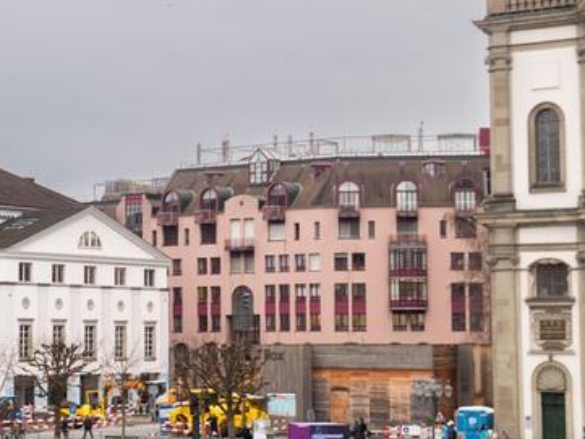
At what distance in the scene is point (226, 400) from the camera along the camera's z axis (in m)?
60.6

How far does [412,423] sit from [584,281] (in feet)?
63.1

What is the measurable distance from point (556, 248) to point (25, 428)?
26.5 meters

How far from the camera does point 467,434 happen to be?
62062 millimetres

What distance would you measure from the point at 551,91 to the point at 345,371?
2383 centimetres

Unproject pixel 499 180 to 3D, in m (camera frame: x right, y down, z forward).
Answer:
(7.73, -1.45, 61.09)

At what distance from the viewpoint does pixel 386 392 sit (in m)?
78.1

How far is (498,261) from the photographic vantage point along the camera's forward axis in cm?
6050

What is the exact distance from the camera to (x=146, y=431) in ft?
245

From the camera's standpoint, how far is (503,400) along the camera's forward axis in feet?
197

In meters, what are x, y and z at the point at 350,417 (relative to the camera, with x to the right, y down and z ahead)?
(2.80, 9.55, 78.80)

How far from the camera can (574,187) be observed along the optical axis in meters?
59.7

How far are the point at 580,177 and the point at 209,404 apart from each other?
1758 centimetres

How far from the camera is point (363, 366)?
259 feet

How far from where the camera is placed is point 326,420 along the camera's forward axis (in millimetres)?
79610

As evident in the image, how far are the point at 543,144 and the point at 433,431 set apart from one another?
38.1 feet

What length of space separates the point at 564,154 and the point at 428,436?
14.3m

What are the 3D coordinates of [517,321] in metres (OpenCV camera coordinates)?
(8.25, 3.74, 60.16)
